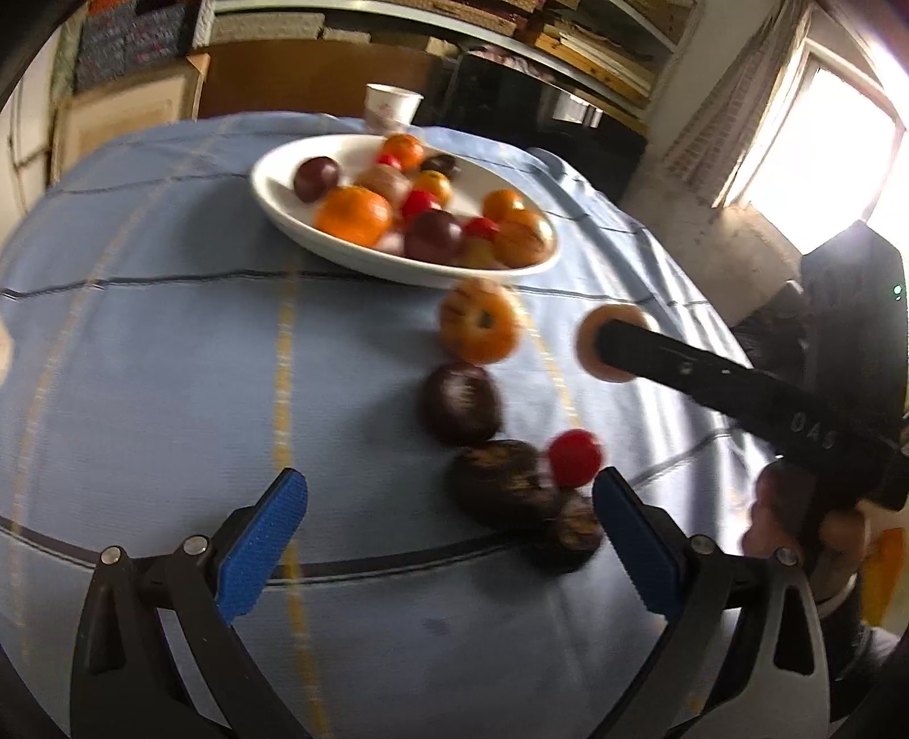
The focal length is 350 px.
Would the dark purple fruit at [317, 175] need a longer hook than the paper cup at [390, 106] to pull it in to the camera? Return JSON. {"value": "no"}
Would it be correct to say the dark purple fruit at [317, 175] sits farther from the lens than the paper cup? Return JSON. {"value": "no"}
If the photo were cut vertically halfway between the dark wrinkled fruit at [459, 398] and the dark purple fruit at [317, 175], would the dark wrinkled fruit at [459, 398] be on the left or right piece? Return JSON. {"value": "right"}
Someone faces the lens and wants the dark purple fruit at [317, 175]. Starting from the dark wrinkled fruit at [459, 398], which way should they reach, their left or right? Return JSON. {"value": "right"}
